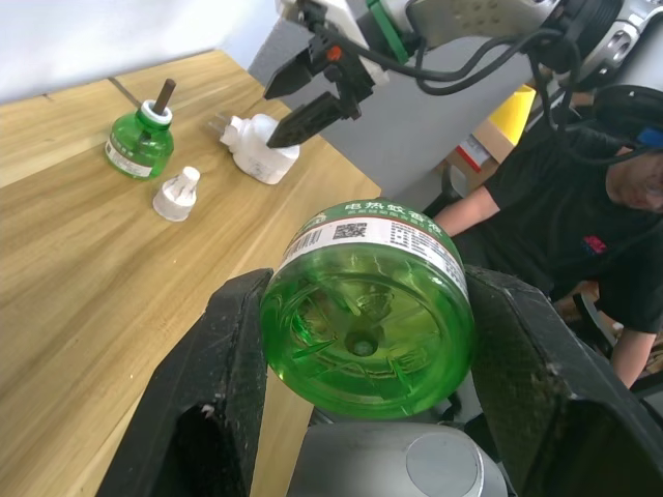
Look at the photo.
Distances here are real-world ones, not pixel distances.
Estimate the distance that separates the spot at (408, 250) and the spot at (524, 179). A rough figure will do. 102 centimeters
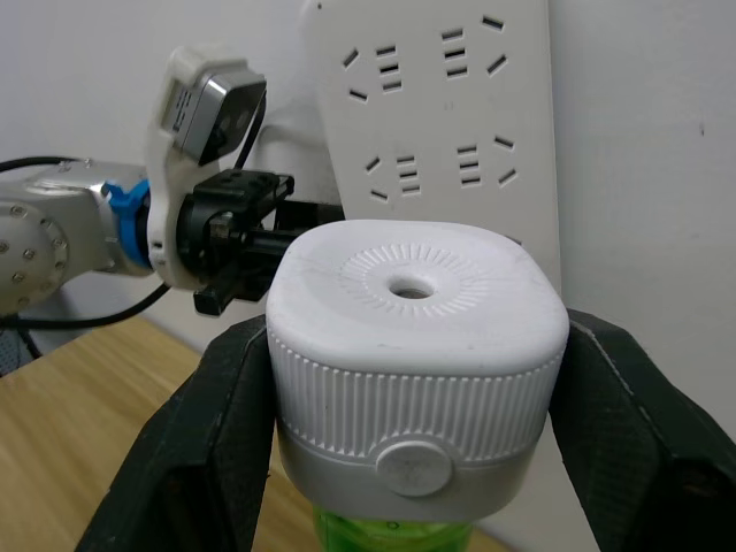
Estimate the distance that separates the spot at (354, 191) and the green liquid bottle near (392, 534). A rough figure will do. 14 centimeters
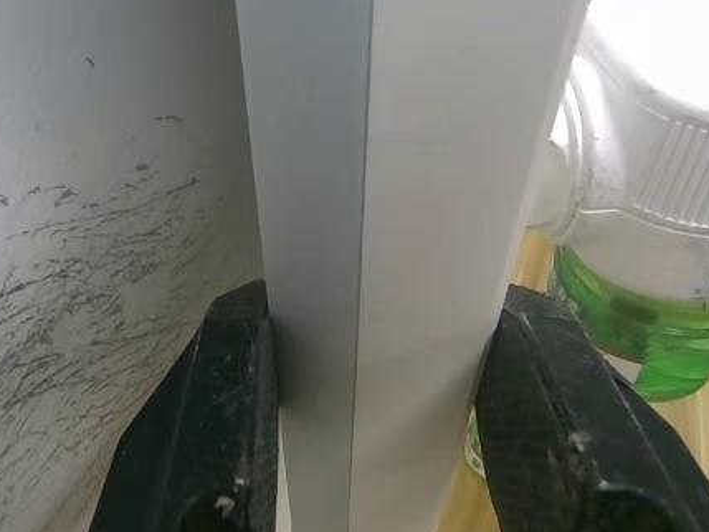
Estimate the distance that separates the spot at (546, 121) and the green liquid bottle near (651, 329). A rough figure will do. 10 centimeters
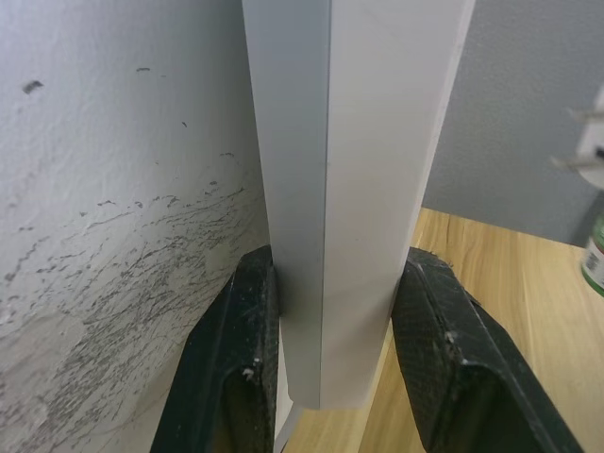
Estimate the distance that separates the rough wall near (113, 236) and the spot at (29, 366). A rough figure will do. 3 centimeters
